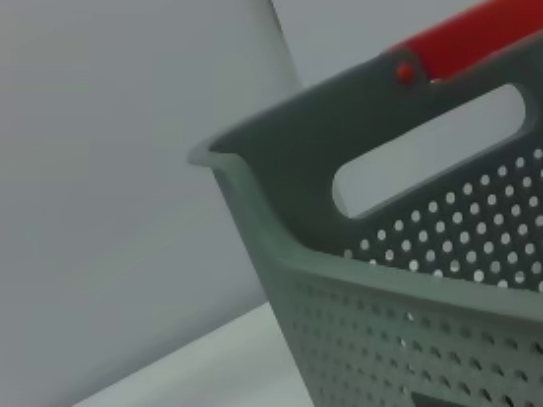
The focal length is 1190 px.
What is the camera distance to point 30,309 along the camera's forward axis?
2.859 feet

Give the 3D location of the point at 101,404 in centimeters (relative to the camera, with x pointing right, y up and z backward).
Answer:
(-12.3, -14.5, -84.8)

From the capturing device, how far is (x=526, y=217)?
582 mm

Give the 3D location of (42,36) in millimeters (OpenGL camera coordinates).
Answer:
(-163, 119, -853)

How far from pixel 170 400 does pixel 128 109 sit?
223 mm

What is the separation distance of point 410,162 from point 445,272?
0.311 meters

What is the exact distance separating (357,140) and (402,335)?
18.3 cm

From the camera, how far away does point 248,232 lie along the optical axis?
0.461 meters

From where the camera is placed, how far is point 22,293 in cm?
86.8

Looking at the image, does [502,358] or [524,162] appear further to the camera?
[524,162]

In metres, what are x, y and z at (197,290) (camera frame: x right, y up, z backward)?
(-0.058, -0.068, -0.925)

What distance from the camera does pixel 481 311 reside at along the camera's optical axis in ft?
1.042

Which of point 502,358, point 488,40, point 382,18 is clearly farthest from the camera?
point 382,18

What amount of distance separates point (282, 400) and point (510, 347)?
422 mm

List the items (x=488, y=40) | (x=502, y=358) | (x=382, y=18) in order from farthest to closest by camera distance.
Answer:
1. (x=382, y=18)
2. (x=488, y=40)
3. (x=502, y=358)

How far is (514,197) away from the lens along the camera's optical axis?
579 mm

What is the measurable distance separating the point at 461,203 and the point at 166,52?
382 mm

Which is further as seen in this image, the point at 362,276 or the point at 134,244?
the point at 134,244

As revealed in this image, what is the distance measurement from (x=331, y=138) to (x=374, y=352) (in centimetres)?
15.5

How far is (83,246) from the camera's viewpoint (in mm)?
883

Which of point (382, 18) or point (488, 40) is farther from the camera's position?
point (382, 18)

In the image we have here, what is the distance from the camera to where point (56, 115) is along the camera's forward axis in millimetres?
864

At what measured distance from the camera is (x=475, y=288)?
32.7 centimetres
